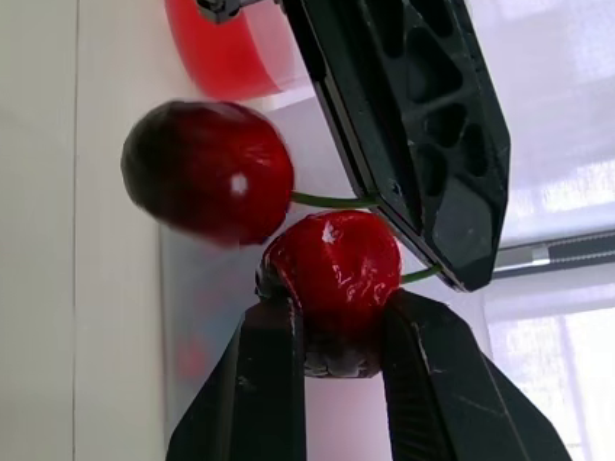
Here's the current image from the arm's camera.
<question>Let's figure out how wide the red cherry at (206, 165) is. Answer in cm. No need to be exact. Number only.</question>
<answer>3</answer>
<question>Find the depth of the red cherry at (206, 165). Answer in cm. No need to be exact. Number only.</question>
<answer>10</answer>
